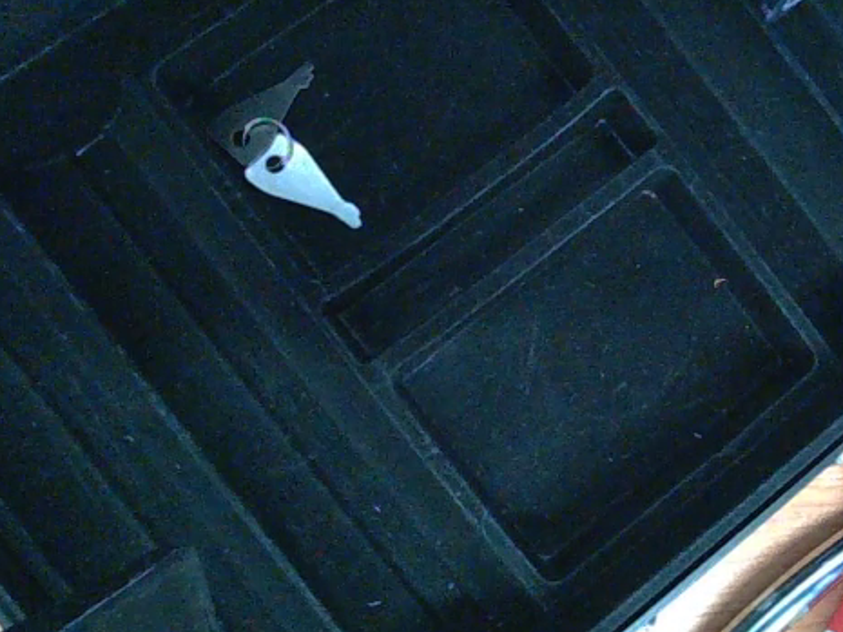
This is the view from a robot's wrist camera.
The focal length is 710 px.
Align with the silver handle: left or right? right
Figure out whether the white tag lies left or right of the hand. left
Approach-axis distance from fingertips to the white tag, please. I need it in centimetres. 12.3
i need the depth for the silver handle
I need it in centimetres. 20.0
